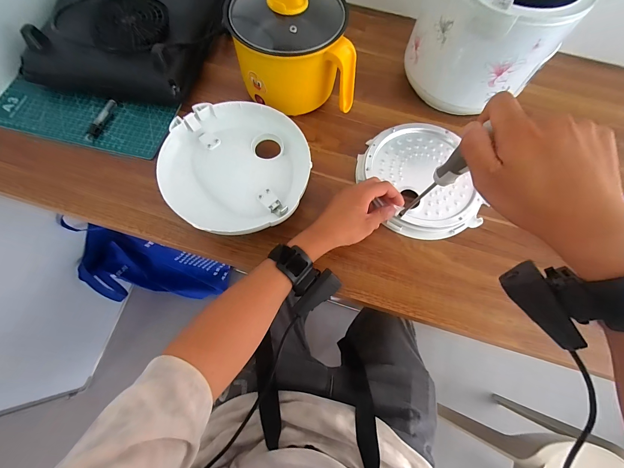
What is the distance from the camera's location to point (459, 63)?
413mm

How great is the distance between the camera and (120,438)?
20.9 centimetres

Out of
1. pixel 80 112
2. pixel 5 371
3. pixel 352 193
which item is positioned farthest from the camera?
pixel 5 371

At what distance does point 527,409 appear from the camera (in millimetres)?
921

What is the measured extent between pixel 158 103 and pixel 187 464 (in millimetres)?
513

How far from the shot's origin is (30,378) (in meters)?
0.869

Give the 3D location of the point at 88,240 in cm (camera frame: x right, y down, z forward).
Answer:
(-62.1, 1.7, 78.6)

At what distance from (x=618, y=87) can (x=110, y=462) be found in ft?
3.210

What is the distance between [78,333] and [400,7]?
1.308m

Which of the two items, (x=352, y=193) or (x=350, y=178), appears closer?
(x=352, y=193)

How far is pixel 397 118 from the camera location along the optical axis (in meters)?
0.504

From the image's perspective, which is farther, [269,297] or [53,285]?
[53,285]

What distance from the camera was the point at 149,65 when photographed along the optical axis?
0.454 m

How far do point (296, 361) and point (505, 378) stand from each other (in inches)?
34.77

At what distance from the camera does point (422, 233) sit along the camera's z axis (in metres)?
0.413

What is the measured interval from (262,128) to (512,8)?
346 mm

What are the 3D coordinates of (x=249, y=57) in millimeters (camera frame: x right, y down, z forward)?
(-90, -253, 405)

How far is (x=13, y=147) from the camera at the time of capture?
50.4 centimetres

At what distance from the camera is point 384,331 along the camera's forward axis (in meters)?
0.610

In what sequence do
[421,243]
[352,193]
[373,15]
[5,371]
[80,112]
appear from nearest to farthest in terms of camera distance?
1. [352,193]
2. [421,243]
3. [80,112]
4. [373,15]
5. [5,371]

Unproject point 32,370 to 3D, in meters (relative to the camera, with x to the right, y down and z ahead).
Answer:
(-0.856, 0.417, 0.865)

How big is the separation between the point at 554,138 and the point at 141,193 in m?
0.477

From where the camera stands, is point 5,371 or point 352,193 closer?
point 352,193
